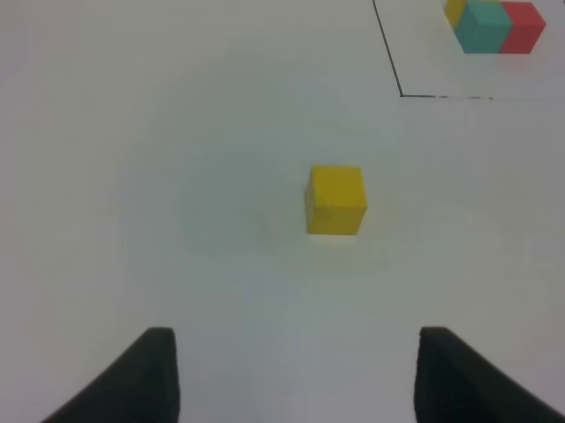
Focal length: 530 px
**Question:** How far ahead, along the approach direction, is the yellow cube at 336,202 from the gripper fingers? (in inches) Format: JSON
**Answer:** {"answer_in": 10.2}

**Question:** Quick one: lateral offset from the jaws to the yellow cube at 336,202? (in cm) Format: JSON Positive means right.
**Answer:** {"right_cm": 3.4}

